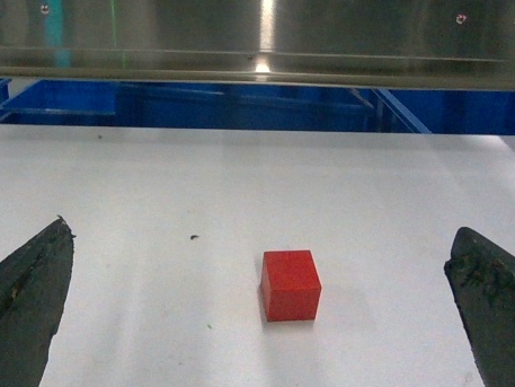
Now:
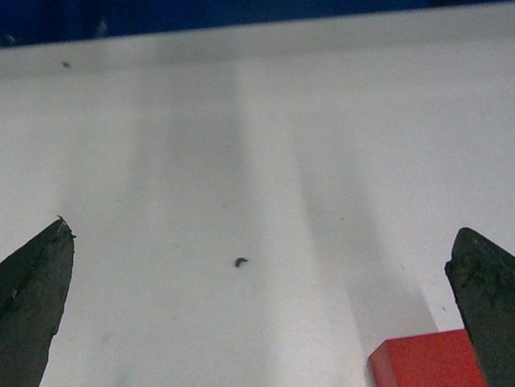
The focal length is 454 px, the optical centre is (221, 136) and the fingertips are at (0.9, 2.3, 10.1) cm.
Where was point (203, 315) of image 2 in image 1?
[168, 258]
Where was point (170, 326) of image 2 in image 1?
[148, 261]
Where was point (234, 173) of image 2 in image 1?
[198, 197]
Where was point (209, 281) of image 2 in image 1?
[173, 244]
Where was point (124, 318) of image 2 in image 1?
[120, 256]
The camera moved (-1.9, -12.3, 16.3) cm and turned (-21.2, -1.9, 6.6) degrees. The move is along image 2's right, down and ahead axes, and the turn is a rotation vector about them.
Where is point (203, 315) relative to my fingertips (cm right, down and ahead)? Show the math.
In image 1: (168, 258)
Lens distortion: small
Corrected for the turn = (168, 258) rotated by (21.2, 1.9, -6.6) degrees = (189, 91)
Disparity in y = 91 − 315 = -224 px
Pixels from centre = 91 − 136 = -45 px
Depth = (focal length × move down − pixels from centre × move ahead) / disparity = (454 × (-12.3) − (-45) × 16.3) / (-224) = (-5584.2 − (-733.5)) / (-224) = -4850.7 / (-224) = 21.7 cm
Right of the camera = (x − centre x) × depth / focal length = (203 − 221) × 21.7 / 454 = -0.9 cm
Down from the camera = (y − centre y) × depth / focal length = (315 − 136) × 21.7 / 454 = 8.6 cm
From the fingertips = (right, down, depth) − fingertips = (-0.9, 8.6, 21.7) − (0.9, 2.3, 10.1) = (-1.8, 6.3, 11.6) cm
Would closing now pinch that exact spot? no
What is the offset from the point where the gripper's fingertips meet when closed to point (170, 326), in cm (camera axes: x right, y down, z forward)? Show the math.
In image 1: (148, 261)
Lens distortion: small
Corrected for the turn = (148, 261) rotated by (21.2, 1.9, -6.6) degrees = (170, 96)
Disparity in y = 96 − 326 = -230 px
Pixels from centre = 96 − 136 = -40 px
Depth = (focal length × move down − pixels from centre × move ahead) / disparity = (454 × (-12.3) − (-40) × 16.3) / (-230) = (-5584.2 − (-652)) / (-230) = -4932.2 / (-230) = 21.4 cm
Right of the camera = (x − centre x) × depth / focal length = (170 − 221) × 21.4 / 454 = -2.4 cm
Down from the camera = (y − centre y) × depth / focal length = (326 − 136) × 21.4 / 454 = 9.0 cm
From the fingertips = (right, down, depth) − fingertips = (-2.4, 9.0, 21.4) − (0.9, 2.3, 10.1) = (-3.3, 6.7, 11.3) cm
Would closing now pinch that exact spot? no
